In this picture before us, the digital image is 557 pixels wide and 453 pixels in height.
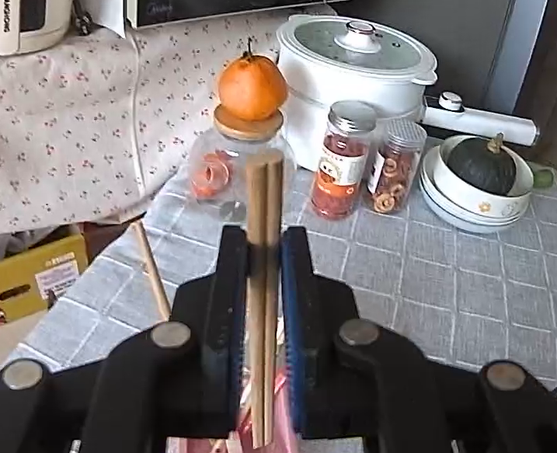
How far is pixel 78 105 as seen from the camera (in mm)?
631

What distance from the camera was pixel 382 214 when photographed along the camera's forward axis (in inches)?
25.22

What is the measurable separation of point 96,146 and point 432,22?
0.699 m

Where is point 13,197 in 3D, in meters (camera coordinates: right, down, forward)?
(-0.383, -0.026, 0.621)

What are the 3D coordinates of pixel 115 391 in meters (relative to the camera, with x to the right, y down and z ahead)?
(-0.025, 0.027, 0.070)

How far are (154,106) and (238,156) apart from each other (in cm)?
25.6

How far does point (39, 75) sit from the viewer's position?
564 mm

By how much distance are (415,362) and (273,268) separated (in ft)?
0.184

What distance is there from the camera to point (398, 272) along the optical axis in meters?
0.563

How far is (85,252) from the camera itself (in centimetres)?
72.2

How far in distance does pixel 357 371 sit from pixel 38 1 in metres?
0.623

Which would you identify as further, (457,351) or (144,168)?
(144,168)

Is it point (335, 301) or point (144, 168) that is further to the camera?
point (144, 168)

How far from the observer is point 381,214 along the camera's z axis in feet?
2.100

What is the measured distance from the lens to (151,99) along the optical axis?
2.354 ft

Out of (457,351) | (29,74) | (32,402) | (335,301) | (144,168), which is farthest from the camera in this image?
(144,168)

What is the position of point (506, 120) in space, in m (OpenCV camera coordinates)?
(0.357, -0.150, 0.673)

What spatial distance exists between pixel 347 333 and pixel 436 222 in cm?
59.2

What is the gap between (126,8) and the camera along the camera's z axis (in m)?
0.571

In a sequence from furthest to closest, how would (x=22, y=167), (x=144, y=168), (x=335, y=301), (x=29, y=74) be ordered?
1. (x=144, y=168)
2. (x=22, y=167)
3. (x=29, y=74)
4. (x=335, y=301)

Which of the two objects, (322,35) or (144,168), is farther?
(144,168)

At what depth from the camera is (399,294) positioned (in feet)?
1.761

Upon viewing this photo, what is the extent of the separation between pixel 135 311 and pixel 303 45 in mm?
404
